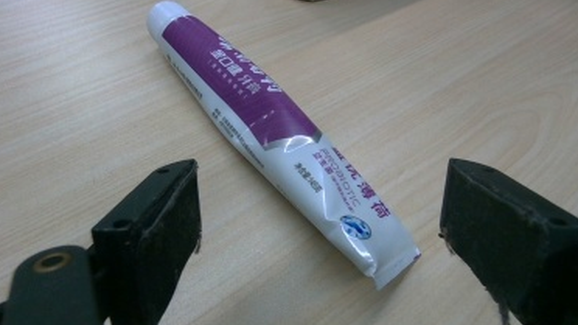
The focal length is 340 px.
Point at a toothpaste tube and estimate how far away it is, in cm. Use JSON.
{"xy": [277, 131], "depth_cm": 15.3}
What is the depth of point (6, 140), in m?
0.17
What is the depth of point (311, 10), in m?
0.26
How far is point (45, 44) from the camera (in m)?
0.21
